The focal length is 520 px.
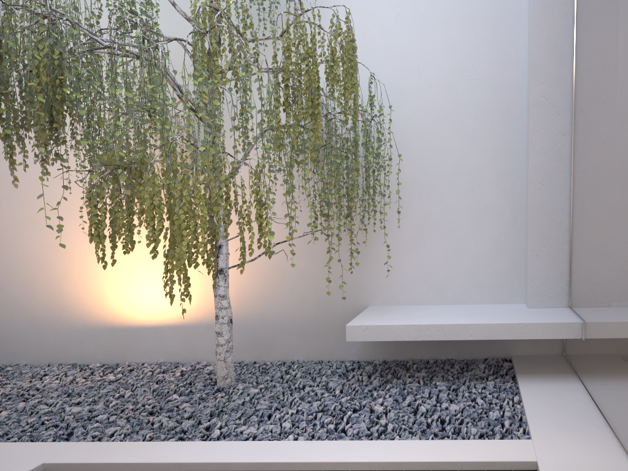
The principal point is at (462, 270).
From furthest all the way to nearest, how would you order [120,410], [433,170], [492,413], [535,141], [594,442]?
[433,170], [535,141], [120,410], [492,413], [594,442]

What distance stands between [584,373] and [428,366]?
3.68 ft

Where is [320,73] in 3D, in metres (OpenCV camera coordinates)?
(-1.02, -1.41, 3.70)

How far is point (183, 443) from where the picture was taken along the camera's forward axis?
2.42 metres

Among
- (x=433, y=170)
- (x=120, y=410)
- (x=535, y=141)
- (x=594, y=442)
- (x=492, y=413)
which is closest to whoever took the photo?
(x=594, y=442)

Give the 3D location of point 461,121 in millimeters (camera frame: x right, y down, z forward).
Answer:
(-4, -1070, 3696)

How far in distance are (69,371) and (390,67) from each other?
3.23 m

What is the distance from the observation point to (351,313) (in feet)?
12.7

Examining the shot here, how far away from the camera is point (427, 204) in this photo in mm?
3765

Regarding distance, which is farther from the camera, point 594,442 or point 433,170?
point 433,170

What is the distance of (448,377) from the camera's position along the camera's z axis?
340 centimetres

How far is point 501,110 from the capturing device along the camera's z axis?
3678 mm

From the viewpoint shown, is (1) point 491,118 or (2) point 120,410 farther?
(1) point 491,118

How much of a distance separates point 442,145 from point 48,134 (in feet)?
7.33

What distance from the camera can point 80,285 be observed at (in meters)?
3.92

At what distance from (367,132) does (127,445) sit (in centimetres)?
206

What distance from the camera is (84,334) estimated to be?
13.0 feet

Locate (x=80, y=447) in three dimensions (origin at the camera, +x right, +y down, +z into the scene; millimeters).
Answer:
(-1754, 826, 2406)

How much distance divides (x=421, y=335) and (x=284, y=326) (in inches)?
51.3

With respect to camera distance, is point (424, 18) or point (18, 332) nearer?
point (424, 18)

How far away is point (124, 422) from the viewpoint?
9.14 feet

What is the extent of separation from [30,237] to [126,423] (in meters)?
2.12

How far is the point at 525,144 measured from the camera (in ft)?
12.1
